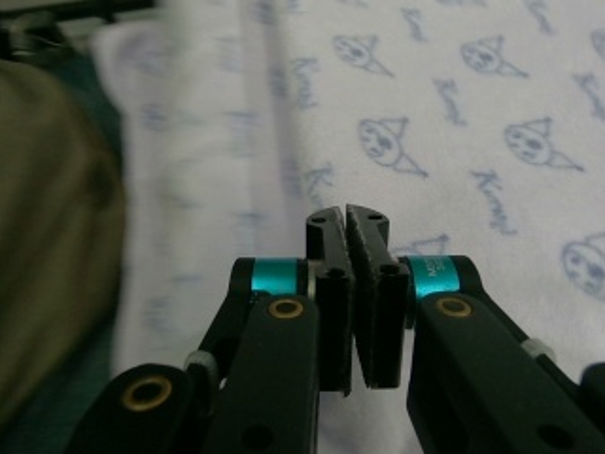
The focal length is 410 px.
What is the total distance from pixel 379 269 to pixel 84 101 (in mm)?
318

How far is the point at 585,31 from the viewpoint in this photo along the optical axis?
0.620 ft

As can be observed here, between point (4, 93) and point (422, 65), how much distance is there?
0.24m

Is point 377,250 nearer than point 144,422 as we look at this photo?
No

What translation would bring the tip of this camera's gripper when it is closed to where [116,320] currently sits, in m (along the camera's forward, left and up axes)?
(0.127, 0.117, -0.046)

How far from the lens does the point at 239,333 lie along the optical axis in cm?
7.2

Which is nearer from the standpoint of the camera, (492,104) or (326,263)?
(326,263)

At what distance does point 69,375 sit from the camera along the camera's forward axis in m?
0.22

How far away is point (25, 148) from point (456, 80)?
0.757 ft

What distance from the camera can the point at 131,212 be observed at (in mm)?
252

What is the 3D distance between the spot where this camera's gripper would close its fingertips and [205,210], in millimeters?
57

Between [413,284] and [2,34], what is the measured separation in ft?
1.61

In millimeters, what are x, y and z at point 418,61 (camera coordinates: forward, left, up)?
(191, -54, 77)

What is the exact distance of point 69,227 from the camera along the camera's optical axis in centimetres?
23.7

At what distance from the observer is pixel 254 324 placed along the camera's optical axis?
0.07m

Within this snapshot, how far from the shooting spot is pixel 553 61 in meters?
0.18

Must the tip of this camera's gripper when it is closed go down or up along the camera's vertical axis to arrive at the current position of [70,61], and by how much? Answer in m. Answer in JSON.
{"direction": "up", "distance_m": 0.148}

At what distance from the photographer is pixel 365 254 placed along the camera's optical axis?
8.6cm

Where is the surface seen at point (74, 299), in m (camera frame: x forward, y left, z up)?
(0.225, 0.126, -0.040)

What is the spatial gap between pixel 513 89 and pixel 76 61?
33.4 cm

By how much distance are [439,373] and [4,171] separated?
0.788 ft

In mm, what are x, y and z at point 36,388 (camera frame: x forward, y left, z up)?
(207, 136, -83)

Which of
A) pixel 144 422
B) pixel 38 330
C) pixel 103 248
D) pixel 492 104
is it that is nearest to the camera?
pixel 144 422

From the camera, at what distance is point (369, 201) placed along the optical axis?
16.0 cm

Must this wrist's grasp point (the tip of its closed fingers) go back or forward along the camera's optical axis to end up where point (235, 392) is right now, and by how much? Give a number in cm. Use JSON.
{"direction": "back", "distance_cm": 6.0}

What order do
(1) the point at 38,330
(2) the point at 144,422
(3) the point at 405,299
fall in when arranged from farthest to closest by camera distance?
1. (1) the point at 38,330
2. (3) the point at 405,299
3. (2) the point at 144,422

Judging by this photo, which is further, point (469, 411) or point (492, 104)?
point (492, 104)
